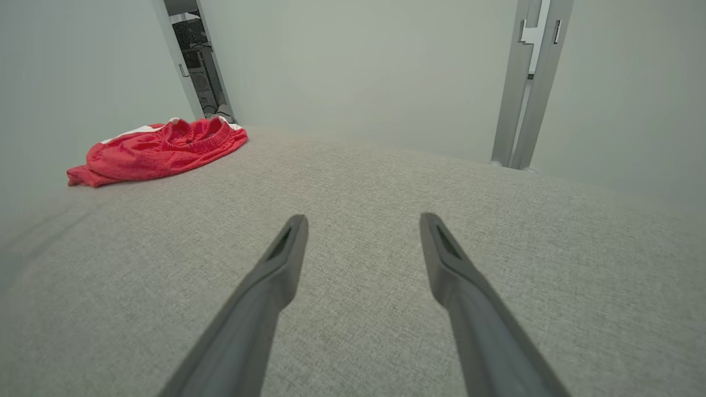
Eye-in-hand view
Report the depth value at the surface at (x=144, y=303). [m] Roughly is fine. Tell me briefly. 0.20 meters, roughly.
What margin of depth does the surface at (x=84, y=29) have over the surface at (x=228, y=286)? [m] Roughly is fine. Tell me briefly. About 0.43 meters further away.
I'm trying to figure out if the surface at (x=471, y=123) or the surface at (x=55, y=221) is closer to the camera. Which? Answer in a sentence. The surface at (x=55, y=221) is nearer.
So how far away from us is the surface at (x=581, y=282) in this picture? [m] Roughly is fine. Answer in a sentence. The camera is 0.17 meters from the surface at (x=581, y=282).
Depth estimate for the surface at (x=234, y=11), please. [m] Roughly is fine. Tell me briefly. Maybe 0.87 meters.
